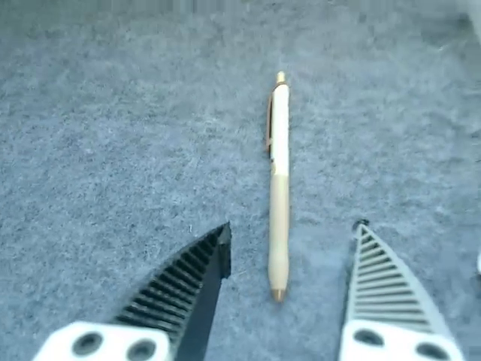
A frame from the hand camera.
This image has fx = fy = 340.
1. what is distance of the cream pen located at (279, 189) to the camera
approximately 18.8 cm
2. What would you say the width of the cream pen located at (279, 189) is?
approximately 1.0 cm
